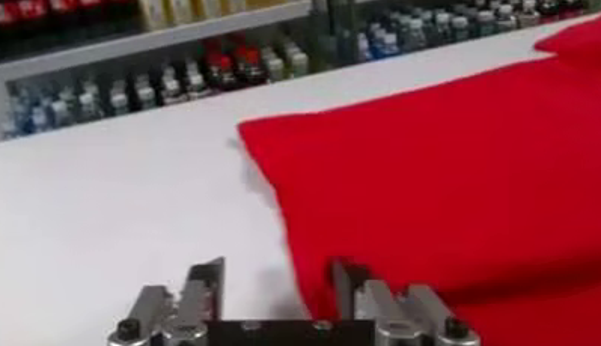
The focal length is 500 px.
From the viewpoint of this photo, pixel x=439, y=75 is 49.8 cm away.
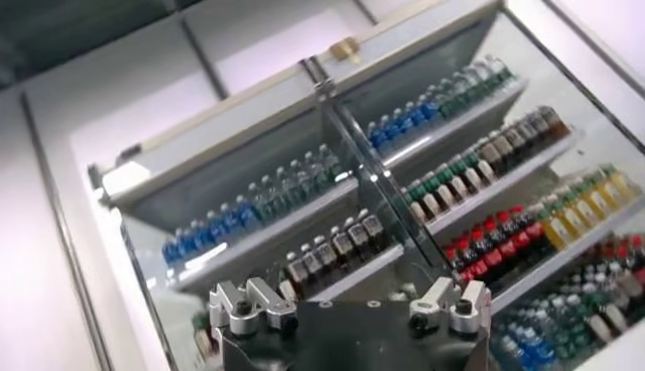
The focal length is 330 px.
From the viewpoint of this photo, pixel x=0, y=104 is 231.0 cm away.
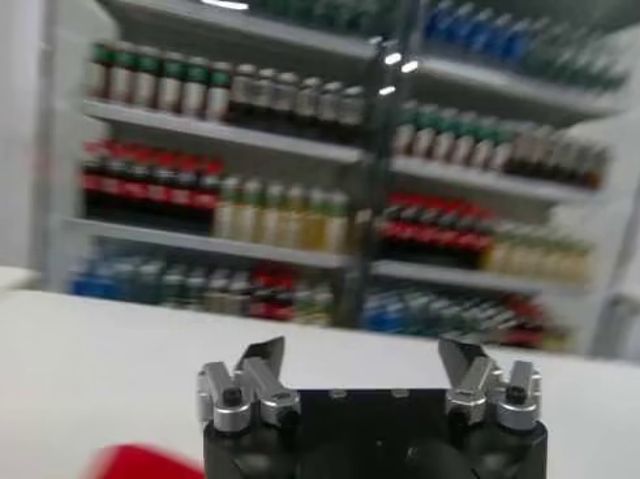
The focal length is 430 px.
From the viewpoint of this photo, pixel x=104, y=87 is 132.5 cm away.
